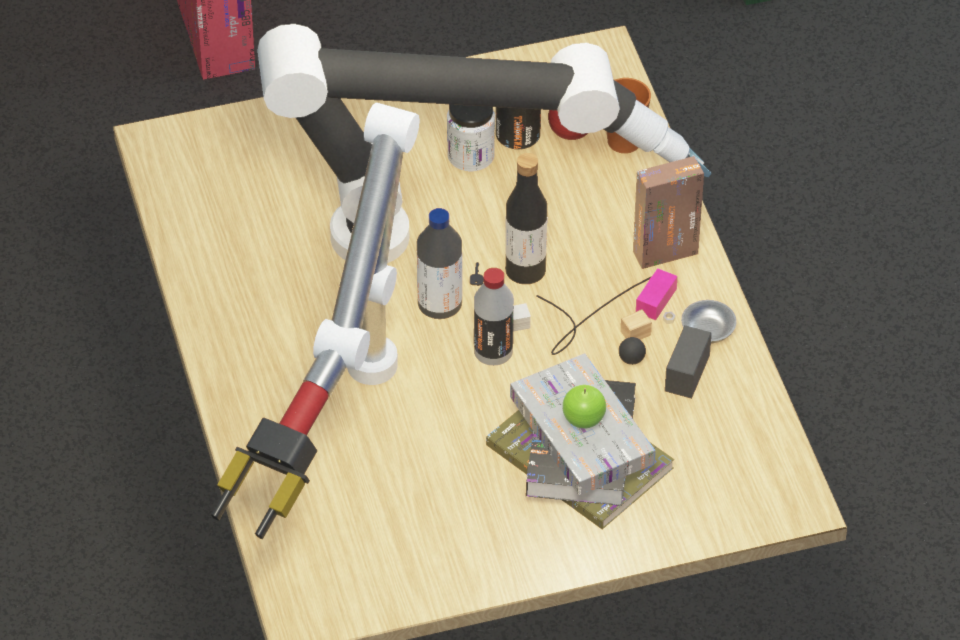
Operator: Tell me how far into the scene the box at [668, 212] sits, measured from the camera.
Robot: approximately 5.24m
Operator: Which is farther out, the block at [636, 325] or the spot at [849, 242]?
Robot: the spot at [849, 242]
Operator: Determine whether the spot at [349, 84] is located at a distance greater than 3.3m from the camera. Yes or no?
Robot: yes
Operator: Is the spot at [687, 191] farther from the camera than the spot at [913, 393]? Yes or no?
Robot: no
